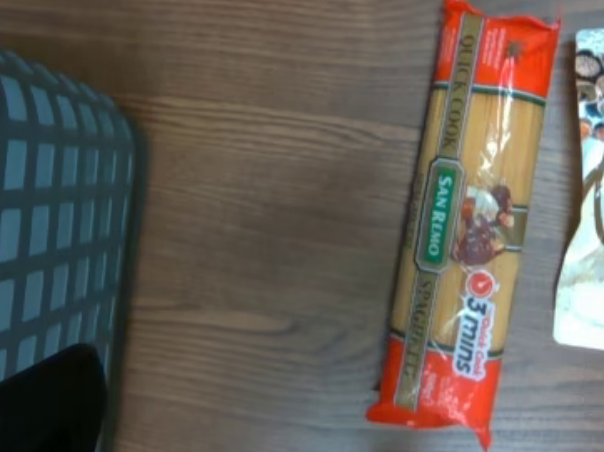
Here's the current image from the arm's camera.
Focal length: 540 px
In this image, is the red-and-orange spaghetti pack narrower than 4 centimeters? Write 1 for yes and 0 for no. -> 0
What is the distance between the camera and the red-and-orange spaghetti pack? (Unit: centimetres) Leave out the unit. -> 37
wondering how long the red-and-orange spaghetti pack is
(Unit: centimetres) Leave out the unit. -> 29
